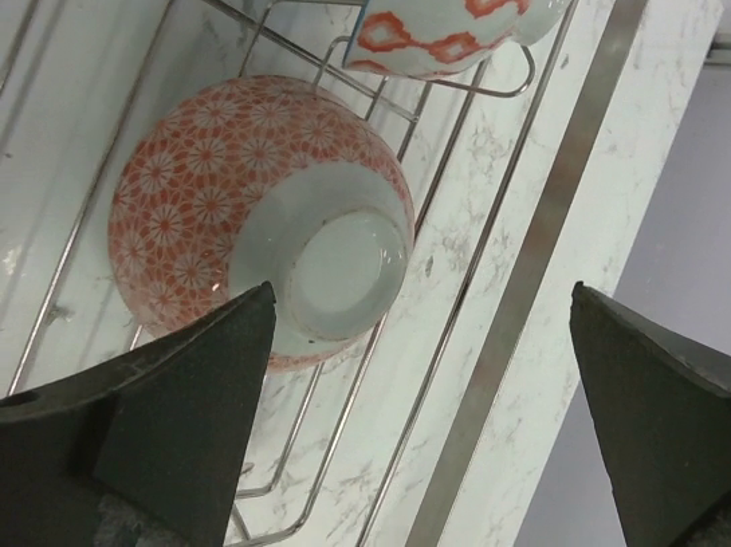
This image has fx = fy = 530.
- If the robot picked up the pink patterned bowl at x=260, y=184 and carried it over to the rack at x=305, y=54, would it move up or down in the image?
- Up.
- Is the pink patterned bowl at x=260, y=184 farther from the camera than the rack at x=305, y=54? Answer farther if so, closer if not.
- Closer.
- To bring the rack at x=305, y=54 into line with the stationary gripper, toward which side of the picture should it be moved?
- Right.
- State which side of the image the pink patterned bowl at x=260, y=184 should be moved toward to align with the gripper.
- Right.
